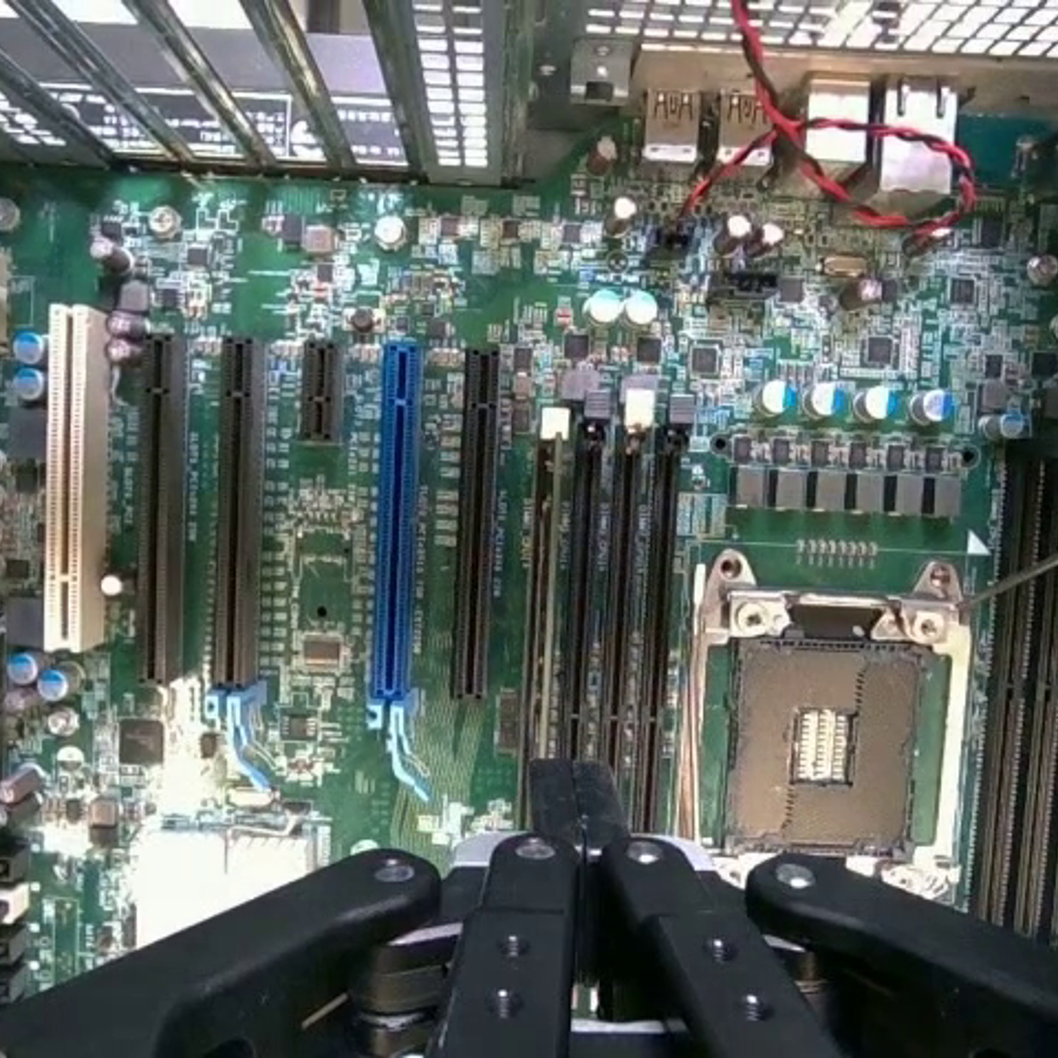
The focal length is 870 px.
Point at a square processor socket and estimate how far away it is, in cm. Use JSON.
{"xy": [825, 710], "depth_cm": 23.0}
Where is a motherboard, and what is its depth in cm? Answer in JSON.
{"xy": [404, 494], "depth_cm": 22.1}
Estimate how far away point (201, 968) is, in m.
0.083
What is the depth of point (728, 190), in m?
0.220
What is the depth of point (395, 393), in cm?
21.7
